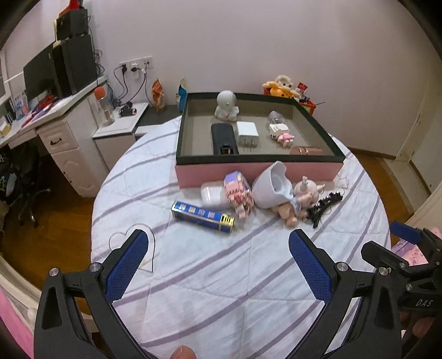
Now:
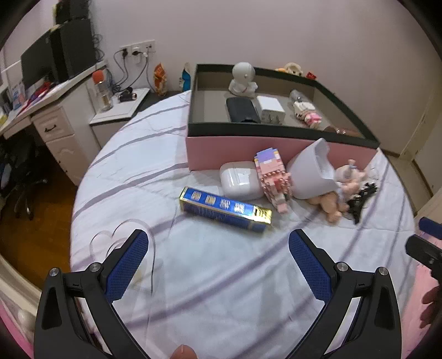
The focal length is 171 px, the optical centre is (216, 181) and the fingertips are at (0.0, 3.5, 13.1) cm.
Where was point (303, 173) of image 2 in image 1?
[262, 189]
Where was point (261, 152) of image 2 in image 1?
[228, 175]
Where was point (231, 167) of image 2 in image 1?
[208, 186]
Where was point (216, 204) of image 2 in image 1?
[195, 212]
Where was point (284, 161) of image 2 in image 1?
[249, 180]
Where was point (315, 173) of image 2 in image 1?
[270, 189]
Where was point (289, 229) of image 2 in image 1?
[251, 230]
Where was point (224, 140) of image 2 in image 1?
[202, 167]
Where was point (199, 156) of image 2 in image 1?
[185, 178]
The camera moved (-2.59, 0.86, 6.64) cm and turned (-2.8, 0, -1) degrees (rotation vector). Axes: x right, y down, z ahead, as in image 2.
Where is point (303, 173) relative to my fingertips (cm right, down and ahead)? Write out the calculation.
Match in image 1: (262, 189)
Lens distortion: too large to triangulate
Estimated depth ≈ 15.2 cm
Right of the camera ≈ 8.5 cm
Down from the camera ≈ -0.8 cm
From the fingertips = (right, down, depth) − fingertips = (8.5, -0.8, 15.2) − (0.0, 3.5, 13.1) = (8.5, -4.3, 2.1) cm
Is that point where the fingertips would close? no
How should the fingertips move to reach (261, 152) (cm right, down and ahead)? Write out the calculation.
Match in image 1: (228, 175)
Lens distortion: small
Without the rotation = (228, 175) rotated by (2.8, 0, 1) degrees = (228, 167)
Shift in x = 228 − 261 = -33 px
Pixels from centre = 228 − 216 = 12 px
Depth = (focal length × move right − pixels from centre × move ahead) / shift = (171 × (-2.59) − 12 × 6.64) / (-33) = (-442.89 − 79.68) / (-33) = -522.57 / (-33) = 15.8 cm
Right of the camera ≈ 4.3 cm
Down from the camera ≈ -2.8 cm
From the fingertips = (right, down, depth) − fingertips = (4.3, -2.8, 15.8) − (0.0, 3.5, 13.1) = (4.3, -6.3, 2.7) cm
Is that point where the fingertips would close? no
